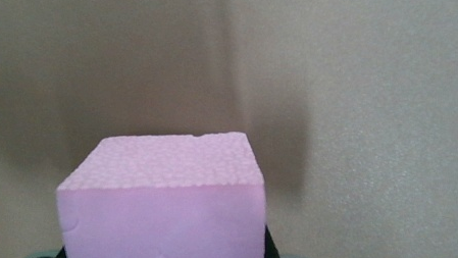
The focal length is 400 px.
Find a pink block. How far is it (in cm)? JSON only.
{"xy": [162, 213], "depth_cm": 11.0}
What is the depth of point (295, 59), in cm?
15.7
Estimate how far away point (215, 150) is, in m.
0.143
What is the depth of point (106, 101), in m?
0.173
